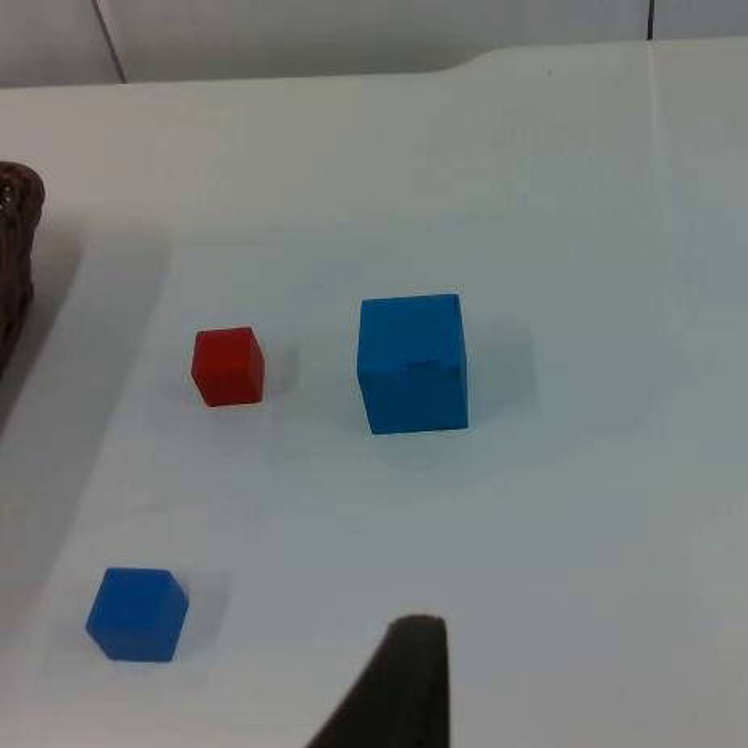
The width across the big blue cube seen at (412,364) works out to 5.2 centimetres.
A grasp on the small blue cube seen at (134,611) requires a jaw opening of about 4.0 centimetres.
The picture puts the big blue cube seen at (412,364) at a depth of 46.4 centimetres.
The small red cube seen at (228,365) is roughly 3.7 centimetres across.
